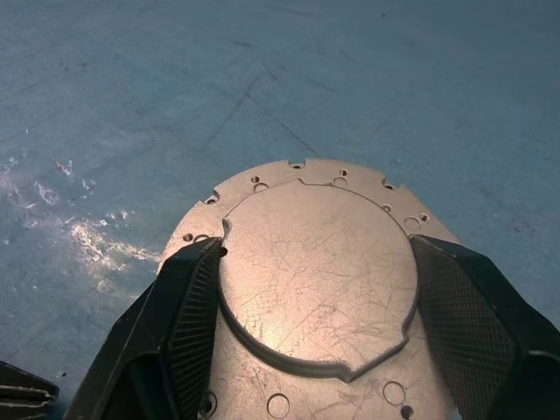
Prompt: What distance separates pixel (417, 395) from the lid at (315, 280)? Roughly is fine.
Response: 36 millimeters

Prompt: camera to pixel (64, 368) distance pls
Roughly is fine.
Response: 123 millimeters

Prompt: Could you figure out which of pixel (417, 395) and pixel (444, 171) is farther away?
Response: Pixel (444, 171)

